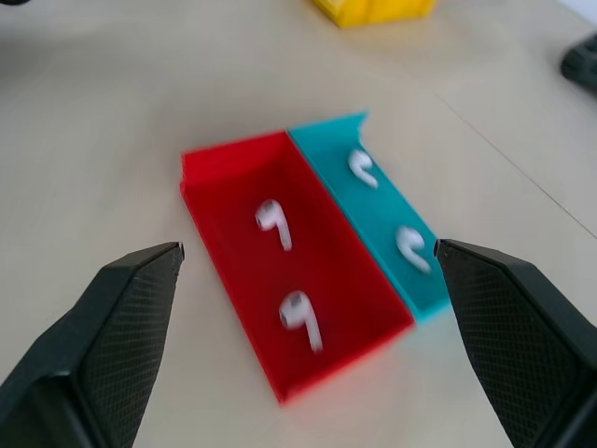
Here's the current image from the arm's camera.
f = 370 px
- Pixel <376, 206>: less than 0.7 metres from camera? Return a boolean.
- True
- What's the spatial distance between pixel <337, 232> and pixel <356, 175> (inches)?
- The straight-line distance between pixel <337, 232> and pixel <356, 175> is 2.7 inches.
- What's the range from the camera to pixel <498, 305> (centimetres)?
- The distance between the lens and pixel <498, 305> is 7.4 centimetres.
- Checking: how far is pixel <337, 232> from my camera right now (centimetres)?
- The distance from the camera to pixel <337, 232> is 25.7 centimetres.
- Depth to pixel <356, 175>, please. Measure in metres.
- From the lens, pixel <356, 175> is about 0.302 metres away.
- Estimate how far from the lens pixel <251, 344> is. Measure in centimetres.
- In this image, the depth of pixel <251, 344> is roughly 22.0 centimetres.
